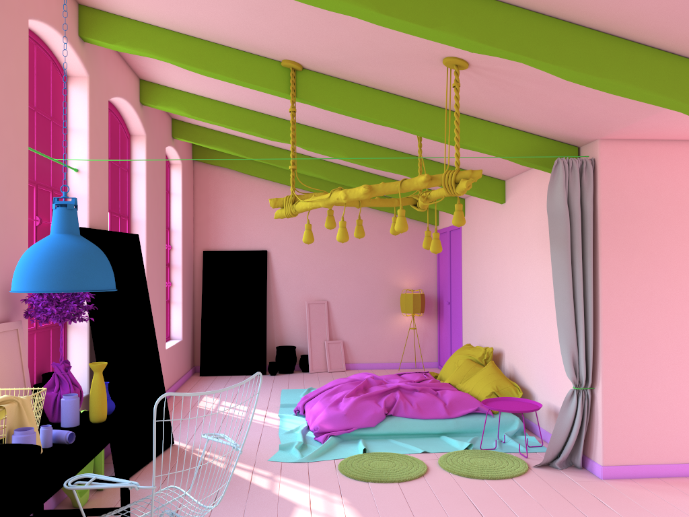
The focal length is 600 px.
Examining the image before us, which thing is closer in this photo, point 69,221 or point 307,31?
point 69,221

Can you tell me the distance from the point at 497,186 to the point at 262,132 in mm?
3000

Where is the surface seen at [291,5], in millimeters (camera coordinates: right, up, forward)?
(-370, 1797, 4131)

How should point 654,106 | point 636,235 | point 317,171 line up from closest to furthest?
point 654,106 → point 636,235 → point 317,171

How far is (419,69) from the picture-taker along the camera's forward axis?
15.3ft

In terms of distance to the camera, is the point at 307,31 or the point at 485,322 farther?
the point at 485,322

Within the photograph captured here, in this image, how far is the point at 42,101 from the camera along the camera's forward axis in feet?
16.2

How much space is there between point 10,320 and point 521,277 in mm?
5250

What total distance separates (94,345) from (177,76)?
3.18 m

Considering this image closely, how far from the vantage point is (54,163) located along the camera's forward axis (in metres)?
5.19

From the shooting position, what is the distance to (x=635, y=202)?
519 cm

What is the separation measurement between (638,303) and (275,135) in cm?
443

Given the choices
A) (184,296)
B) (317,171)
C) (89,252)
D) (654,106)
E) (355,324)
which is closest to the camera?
(89,252)

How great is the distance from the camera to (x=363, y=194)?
448 centimetres

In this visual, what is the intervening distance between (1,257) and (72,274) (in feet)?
3.67

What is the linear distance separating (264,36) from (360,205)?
5.36 ft

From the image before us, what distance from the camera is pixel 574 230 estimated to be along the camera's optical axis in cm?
521

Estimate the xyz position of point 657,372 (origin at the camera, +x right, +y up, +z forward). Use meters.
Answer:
(2.72, -0.93, 5.18)

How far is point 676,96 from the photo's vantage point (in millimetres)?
3446

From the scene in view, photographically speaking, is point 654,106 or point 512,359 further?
point 512,359

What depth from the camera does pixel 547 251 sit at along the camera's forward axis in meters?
6.24

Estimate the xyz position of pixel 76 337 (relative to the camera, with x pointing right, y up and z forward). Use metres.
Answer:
(-2.43, -0.65, 5.40)

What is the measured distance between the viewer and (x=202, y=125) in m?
8.94
